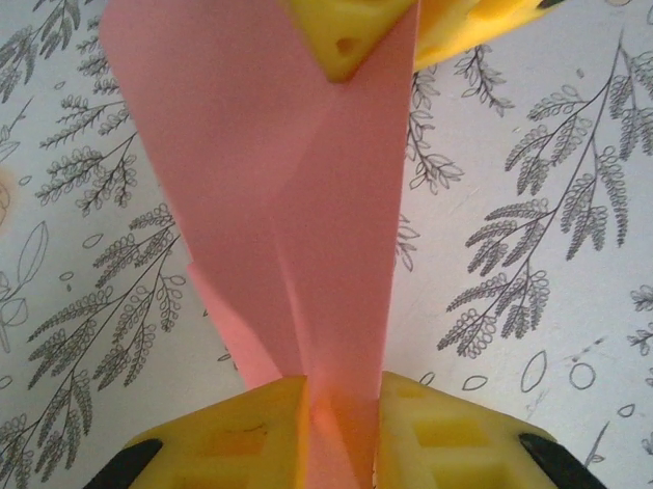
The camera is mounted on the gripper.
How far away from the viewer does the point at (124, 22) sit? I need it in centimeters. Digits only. 15.0
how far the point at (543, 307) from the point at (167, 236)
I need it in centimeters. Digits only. 10.9
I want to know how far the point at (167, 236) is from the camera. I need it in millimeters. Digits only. 125
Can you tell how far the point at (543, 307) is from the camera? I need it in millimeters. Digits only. 104
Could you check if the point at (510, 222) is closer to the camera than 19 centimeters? yes
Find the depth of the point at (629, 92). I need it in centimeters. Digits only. 11.7
